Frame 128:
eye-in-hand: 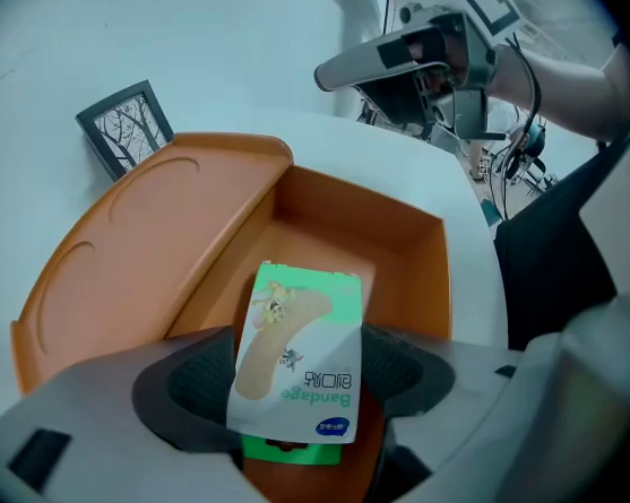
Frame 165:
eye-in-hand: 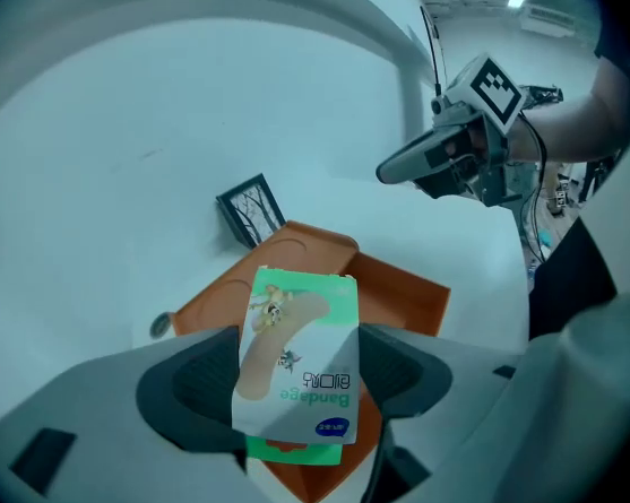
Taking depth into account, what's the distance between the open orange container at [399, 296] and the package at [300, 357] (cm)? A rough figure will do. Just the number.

21

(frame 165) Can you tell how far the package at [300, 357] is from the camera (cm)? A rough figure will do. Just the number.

8

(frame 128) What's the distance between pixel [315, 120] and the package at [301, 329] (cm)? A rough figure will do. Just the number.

46

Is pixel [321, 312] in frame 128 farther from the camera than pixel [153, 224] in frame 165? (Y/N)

N

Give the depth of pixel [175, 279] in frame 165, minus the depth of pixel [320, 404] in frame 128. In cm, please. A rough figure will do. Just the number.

29

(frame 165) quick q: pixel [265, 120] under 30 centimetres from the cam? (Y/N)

N

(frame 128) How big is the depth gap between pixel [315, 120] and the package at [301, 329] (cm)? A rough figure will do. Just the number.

27

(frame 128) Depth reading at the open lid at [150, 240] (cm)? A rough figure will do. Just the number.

8

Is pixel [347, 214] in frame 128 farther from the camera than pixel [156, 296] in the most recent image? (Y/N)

N

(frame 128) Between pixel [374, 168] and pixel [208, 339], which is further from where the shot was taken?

pixel [374, 168]

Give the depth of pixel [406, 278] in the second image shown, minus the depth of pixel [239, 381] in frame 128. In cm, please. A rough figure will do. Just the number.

15

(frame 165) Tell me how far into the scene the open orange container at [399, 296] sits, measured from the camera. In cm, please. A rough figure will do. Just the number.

24

